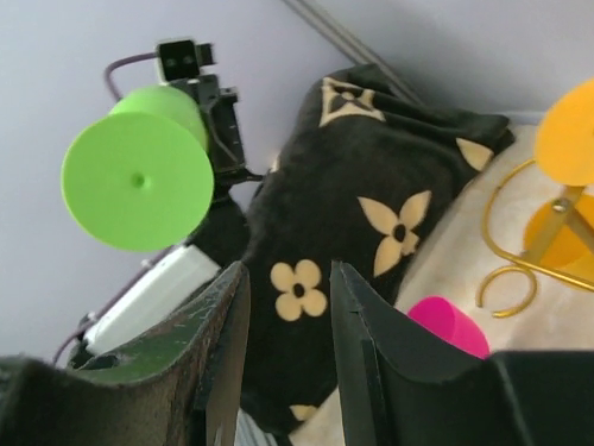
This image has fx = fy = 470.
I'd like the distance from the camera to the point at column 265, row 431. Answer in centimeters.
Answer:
85.7 cm
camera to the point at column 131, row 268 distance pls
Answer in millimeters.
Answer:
902 mm
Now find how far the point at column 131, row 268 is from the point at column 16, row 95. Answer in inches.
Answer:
14.2 in
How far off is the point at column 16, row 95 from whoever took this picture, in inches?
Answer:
30.4 in
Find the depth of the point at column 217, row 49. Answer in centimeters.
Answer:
86.2 cm
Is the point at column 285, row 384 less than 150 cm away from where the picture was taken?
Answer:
yes
